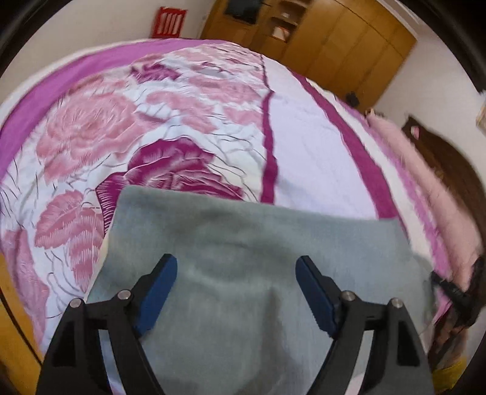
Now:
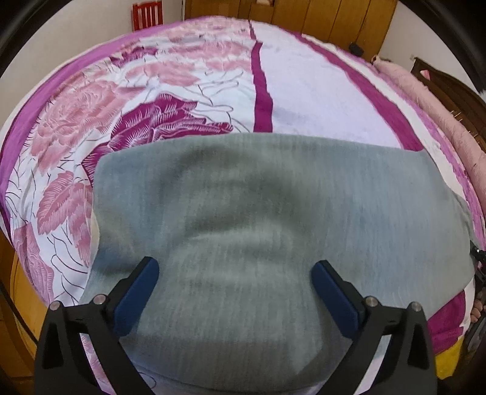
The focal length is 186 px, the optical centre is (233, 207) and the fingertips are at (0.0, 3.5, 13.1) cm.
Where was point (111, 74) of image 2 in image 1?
[130, 90]
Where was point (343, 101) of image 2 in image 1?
[334, 169]
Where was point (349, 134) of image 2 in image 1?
[335, 206]
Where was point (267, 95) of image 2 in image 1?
[274, 161]
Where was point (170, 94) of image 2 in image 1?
[192, 140]
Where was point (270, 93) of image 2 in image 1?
[276, 158]
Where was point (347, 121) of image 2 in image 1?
[335, 192]
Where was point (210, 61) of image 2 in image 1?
[227, 107]
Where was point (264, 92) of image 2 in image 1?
[272, 158]
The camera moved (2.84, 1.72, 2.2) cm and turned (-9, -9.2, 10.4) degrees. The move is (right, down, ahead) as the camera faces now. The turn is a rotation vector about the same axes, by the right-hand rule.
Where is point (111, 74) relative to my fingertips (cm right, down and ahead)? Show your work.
Same point in image 1: (130, 90)
Lens distortion: too large to triangulate
Depth by eye ≈ 15.9 cm
Right of the camera ≈ -16.2 cm
Down from the camera ≈ -17.6 cm
Offset = (right, down, depth) − fingertips = (-16.2, -17.6, 15.9) − (0.0, 3.5, 13.1) = (-16.2, -21.1, 2.8) cm
Between the fingers? no
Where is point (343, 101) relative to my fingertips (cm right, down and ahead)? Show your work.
Same point in image 1: (334, 169)
Lens distortion: too large to triangulate
Depth by eye ≈ 18.9 cm
Right of the camera ≈ 14.8 cm
Down from the camera ≈ -14.4 cm
Offset = (right, down, depth) − fingertips = (14.8, -14.4, 18.9) − (0.0, 3.5, 13.1) = (14.8, -17.9, 5.8) cm
Between the fingers? no
